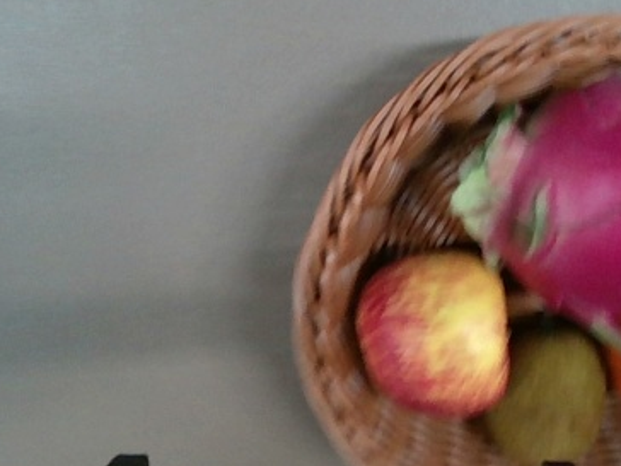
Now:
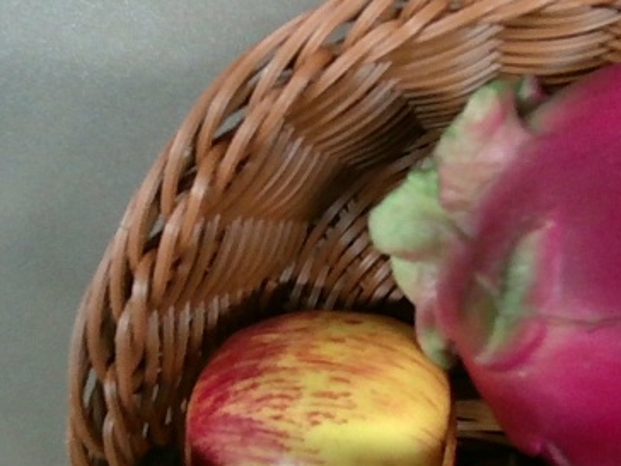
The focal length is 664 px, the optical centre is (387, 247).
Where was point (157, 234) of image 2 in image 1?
[336, 225]
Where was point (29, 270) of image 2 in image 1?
[212, 267]
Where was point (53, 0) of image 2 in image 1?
[208, 95]
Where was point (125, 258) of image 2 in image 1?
[321, 242]
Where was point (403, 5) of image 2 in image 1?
[447, 82]
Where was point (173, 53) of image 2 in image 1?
[287, 115]
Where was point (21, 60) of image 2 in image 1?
[192, 135]
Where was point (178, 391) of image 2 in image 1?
[346, 314]
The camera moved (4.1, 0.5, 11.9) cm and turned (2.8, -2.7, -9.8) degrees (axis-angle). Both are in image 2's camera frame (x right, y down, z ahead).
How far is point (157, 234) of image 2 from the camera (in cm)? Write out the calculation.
Same point in image 1: (336, 225)
Lens distortion: small
Without the rotation = (336, 225) rotated by (-2.8, 2.7, 9.8) degrees = (369, 252)
Parallax in x = 369 - 157 = 212 px
Pixels from centre = 369 - 387 = -18 px
Depth = (focal length × move right - pixels from centre × move ahead) / parallax = (664 × 4.1 - (-18) × 11.9) / 212 = (2722.4 - (-214.2)) / 212 = 2936.6 / 212 = 13.9 cm
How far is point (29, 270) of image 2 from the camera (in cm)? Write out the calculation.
Same point in image 1: (212, 267)
Lens distortion: small
Without the rotation = (212, 267) rotated by (-2.8, 2.7, 9.8) degrees = (241, 272)
Parallax in x = 241 - 29 = 212 px
Pixels from centre = 241 - 387 = -146 px
Depth = (focal length × move right - pixels from centre × move ahead) / parallax = (664 × 4.1 - (-146) × 11.9) / 212 = (2722.4 - (-1737.4)) / 212 = 4459.8 / 212 = 21.0 cm
